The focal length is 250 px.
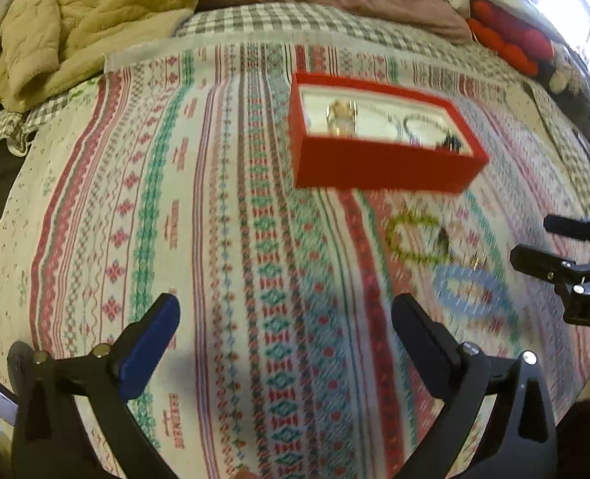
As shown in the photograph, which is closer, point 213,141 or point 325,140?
point 325,140

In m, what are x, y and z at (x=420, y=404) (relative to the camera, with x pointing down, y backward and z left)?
(0.116, -0.132, -0.088)

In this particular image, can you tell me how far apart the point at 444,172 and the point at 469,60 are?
516 mm

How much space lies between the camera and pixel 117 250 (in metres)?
0.16

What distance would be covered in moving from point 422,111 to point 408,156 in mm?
99

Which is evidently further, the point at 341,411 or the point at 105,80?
the point at 105,80

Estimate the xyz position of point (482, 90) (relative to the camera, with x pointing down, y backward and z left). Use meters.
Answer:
(-0.289, -0.335, -0.383)

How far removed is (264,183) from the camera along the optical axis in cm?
19.6

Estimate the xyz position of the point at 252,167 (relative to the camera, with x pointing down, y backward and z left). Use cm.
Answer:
(-5.9, -20.1, 3.5)

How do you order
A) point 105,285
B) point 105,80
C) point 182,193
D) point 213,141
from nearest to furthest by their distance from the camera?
point 105,285 < point 182,193 < point 213,141 < point 105,80

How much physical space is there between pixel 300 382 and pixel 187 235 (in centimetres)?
12.6

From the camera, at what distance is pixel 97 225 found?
0.560ft

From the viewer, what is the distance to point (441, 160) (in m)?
0.17

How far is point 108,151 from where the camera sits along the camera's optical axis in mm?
214

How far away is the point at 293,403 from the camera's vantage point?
0.13m

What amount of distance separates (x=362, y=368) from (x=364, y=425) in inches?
1.60

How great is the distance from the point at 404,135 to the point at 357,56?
205 millimetres

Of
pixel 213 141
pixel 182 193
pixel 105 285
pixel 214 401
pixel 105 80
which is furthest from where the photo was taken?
pixel 105 80

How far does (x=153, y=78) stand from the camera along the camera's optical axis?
264mm

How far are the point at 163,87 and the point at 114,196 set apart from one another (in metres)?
0.20

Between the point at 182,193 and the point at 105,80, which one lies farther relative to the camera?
the point at 105,80

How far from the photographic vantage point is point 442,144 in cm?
19.1

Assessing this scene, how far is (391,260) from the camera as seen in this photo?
0.18 meters
